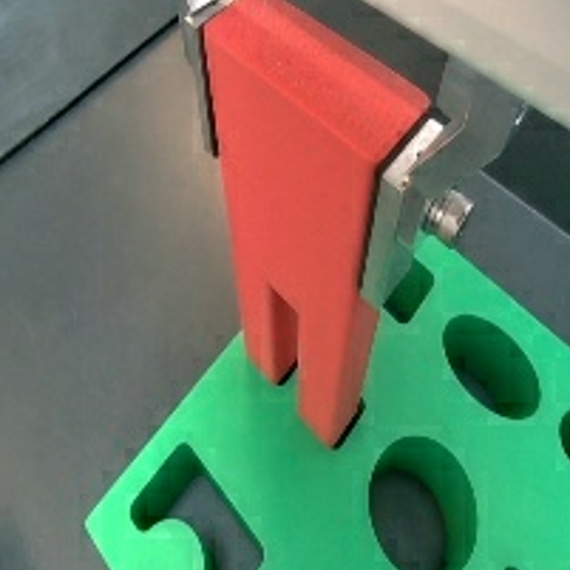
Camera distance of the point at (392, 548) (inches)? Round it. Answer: 10 inches.
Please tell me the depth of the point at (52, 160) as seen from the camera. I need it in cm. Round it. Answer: 38 centimetres.
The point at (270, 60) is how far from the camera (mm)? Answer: 115 millimetres.
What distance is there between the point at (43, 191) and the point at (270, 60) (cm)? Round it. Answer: 32 centimetres.
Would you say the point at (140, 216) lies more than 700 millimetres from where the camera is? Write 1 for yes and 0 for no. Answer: 0
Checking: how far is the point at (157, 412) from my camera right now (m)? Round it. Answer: 0.28 metres.
